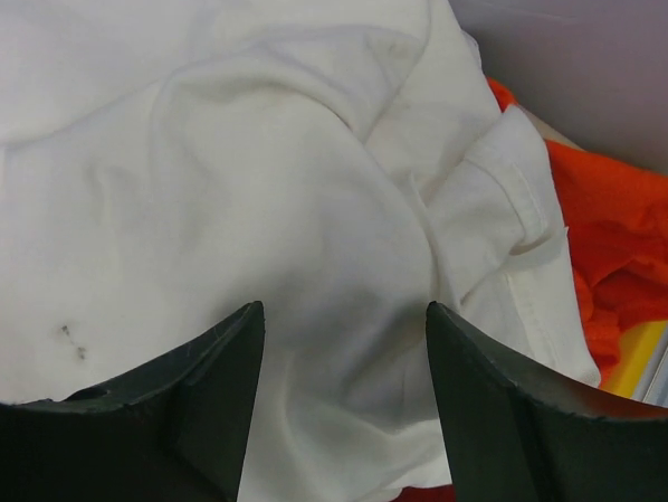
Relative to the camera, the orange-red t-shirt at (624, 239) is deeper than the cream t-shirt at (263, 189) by 8.9 cm.
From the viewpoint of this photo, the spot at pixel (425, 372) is 15.9 cm away.
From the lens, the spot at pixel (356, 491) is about 16.6 cm away.
